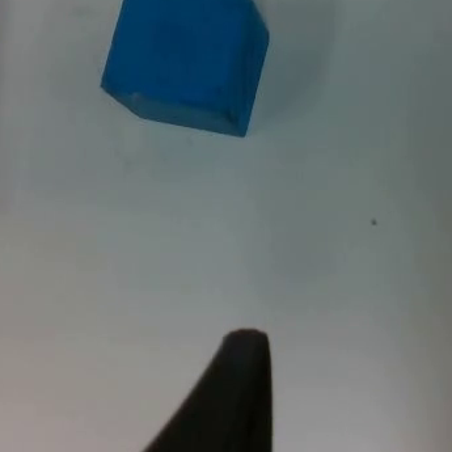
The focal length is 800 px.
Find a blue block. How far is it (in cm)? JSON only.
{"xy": [191, 42], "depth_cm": 31.2}
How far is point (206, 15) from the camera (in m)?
0.31
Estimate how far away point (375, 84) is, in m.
0.35
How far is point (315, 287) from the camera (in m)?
0.34
